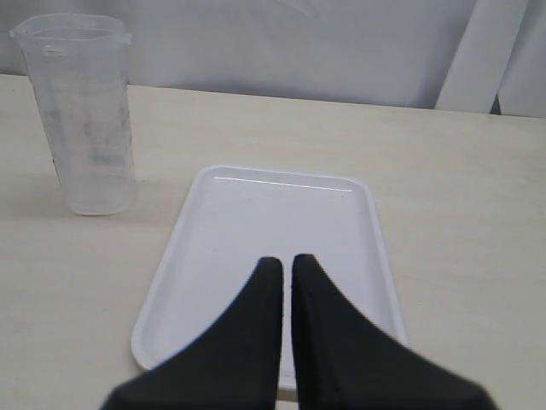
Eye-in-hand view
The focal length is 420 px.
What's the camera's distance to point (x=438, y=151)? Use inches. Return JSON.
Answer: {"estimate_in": 23.6}
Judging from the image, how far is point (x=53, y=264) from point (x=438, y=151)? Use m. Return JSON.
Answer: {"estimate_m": 0.497}
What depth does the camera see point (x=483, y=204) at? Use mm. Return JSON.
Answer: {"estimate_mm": 497}
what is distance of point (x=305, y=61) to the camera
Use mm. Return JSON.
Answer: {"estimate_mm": 687}
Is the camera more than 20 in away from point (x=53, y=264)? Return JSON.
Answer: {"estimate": false}
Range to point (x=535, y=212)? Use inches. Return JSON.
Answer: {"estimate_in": 19.4}
